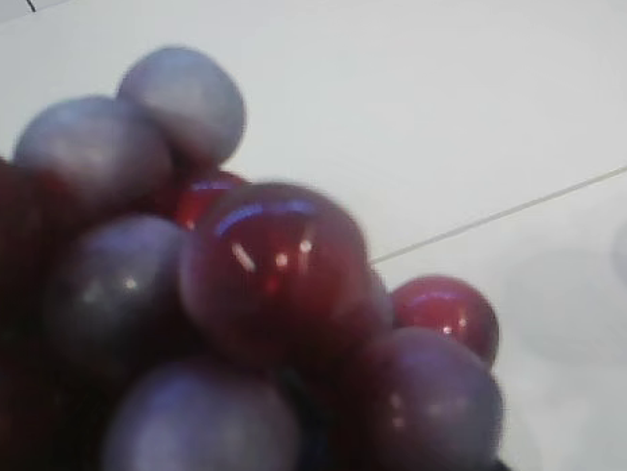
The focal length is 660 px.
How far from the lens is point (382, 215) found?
491 millimetres

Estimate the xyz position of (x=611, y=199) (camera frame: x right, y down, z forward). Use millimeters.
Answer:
(204, -25, 452)

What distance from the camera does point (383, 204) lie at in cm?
49.8

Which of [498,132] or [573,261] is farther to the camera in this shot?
[498,132]

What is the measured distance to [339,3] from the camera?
71.8 centimetres

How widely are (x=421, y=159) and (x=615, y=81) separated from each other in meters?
0.172

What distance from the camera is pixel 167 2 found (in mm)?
813

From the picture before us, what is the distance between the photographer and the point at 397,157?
1.740 feet

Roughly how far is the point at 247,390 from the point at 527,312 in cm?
36.4

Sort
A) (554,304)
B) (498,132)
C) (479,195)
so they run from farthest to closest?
(498,132) → (479,195) → (554,304)

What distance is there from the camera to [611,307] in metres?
0.397

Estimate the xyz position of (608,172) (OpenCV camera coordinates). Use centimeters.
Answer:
(21.0, -4.5, 47.1)

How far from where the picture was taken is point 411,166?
1.704 feet

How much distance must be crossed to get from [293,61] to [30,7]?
16.47 inches

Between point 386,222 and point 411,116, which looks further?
point 411,116

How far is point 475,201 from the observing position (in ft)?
1.572

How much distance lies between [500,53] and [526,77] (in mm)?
45

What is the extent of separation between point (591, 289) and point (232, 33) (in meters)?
0.483

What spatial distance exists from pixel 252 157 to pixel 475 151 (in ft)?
0.615

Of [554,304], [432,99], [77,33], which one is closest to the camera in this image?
[554,304]

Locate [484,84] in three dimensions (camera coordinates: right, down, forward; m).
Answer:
(0.147, -0.130, 0.568)

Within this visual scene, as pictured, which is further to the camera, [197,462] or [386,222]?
[386,222]

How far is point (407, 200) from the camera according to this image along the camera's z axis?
49.5 cm
